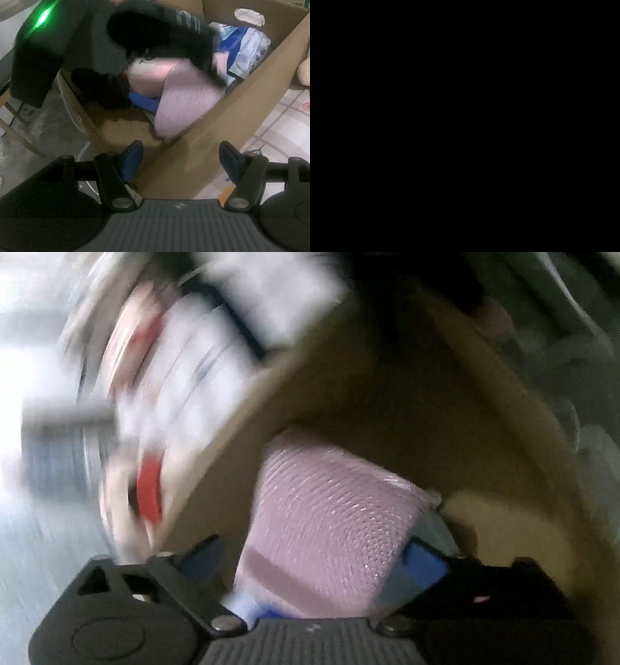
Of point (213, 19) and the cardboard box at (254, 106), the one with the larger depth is point (213, 19).
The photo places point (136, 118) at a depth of 12.5 inches.
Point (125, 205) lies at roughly 2.4 inches from the camera.
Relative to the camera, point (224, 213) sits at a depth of 2.1 inches.
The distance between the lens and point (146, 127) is 11.8 inches.
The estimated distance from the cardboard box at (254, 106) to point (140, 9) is 6.3 inches.
